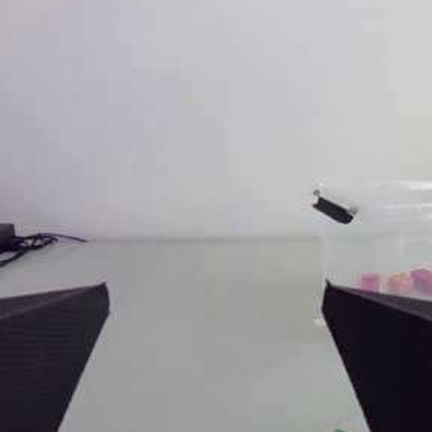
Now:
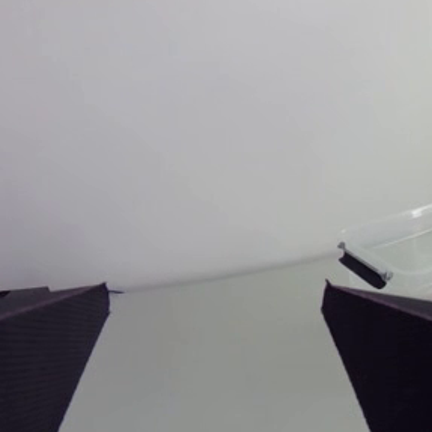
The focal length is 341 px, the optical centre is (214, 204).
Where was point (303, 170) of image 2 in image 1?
[292, 144]
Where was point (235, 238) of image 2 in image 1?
[213, 201]
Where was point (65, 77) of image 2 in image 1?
[75, 16]
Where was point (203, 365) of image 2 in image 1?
[160, 309]
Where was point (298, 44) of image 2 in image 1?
[307, 23]
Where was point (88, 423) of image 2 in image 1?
hidden
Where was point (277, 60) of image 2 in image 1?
[284, 34]
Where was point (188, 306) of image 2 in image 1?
[154, 258]
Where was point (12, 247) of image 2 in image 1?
out of view
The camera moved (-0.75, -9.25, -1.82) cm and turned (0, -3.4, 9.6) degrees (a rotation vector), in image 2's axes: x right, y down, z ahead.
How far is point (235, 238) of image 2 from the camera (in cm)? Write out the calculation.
In image 1: (213, 201)
Lens distortion: small
Corrected for the turn = (213, 201) rotated by (0, 3.4, -9.6) degrees = (233, 200)
Disparity in y = 200 - 238 = -38 px
Pixels from centre = 200 - 204 = -4 px
Depth = (focal length * move down - pixels from centre * move ahead) / disparity = (341 * (-9.25) - (-4) * (-1.82)) / (-38) = (-3154.25 - 7.28) / (-38) = -3161.53 / (-38) = 83.2 cm
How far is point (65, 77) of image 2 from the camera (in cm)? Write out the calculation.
In image 1: (75, 16)
Lens distortion: too large to triangulate
Depth by eye: about 73.9 cm
